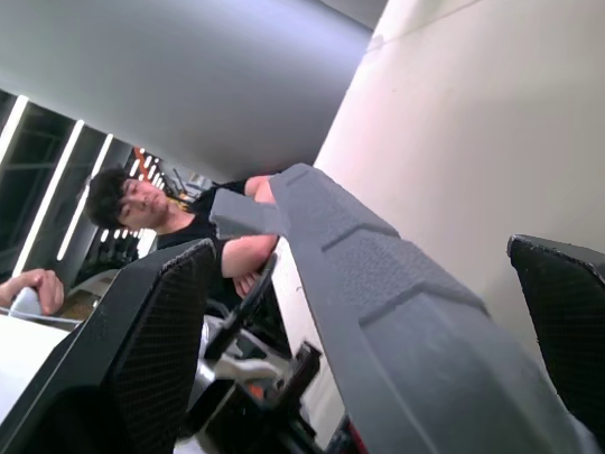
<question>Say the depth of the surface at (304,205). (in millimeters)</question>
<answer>Roughly 147 mm</answer>
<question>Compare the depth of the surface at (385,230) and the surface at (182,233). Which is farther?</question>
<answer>The surface at (182,233)</answer>
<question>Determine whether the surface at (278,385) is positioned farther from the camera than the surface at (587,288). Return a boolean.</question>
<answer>True</answer>
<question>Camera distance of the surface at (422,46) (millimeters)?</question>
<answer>Roughly 451 mm</answer>
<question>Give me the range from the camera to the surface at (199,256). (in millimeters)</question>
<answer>Roughly 95 mm</answer>
